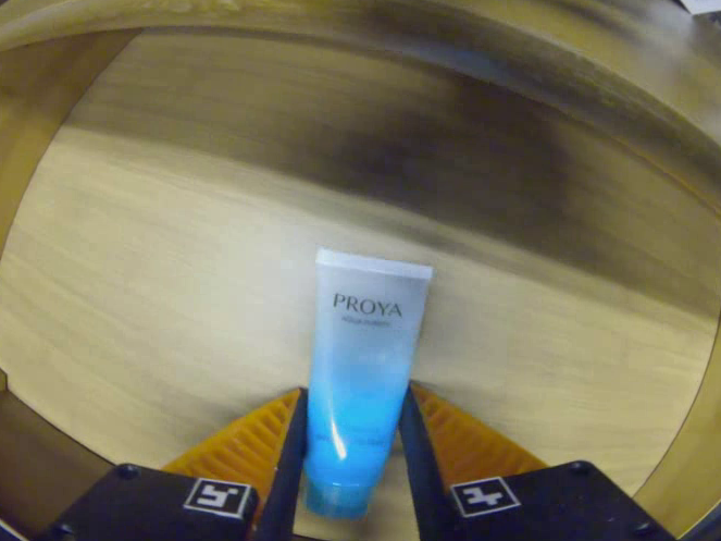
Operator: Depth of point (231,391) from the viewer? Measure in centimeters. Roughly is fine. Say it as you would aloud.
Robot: Fifteen centimetres
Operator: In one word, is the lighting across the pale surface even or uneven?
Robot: Uneven
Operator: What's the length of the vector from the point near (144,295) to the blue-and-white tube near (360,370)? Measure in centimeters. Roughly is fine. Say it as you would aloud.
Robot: Eleven centimetres
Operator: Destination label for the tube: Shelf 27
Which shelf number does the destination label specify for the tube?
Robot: The destination label specifies shelf number 27.
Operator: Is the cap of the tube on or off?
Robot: The cap of the tube is on.
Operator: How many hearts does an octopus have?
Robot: An octopus has three hearts.
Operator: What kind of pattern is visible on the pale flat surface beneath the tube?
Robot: A wood-grain pattern
